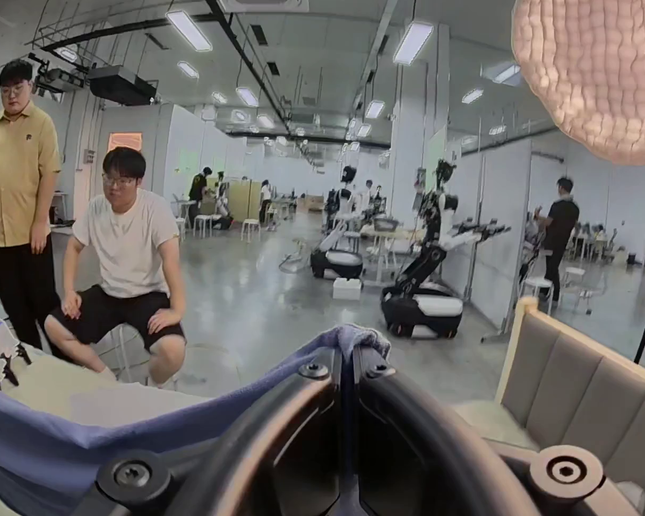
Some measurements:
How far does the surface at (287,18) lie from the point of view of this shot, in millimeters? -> 4840mm
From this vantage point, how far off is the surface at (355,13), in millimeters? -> 4520mm
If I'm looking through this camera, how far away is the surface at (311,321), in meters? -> 2.722m
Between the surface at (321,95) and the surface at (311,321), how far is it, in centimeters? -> 643.8cm
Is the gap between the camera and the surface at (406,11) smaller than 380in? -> Yes
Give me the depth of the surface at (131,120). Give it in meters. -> 5.786m
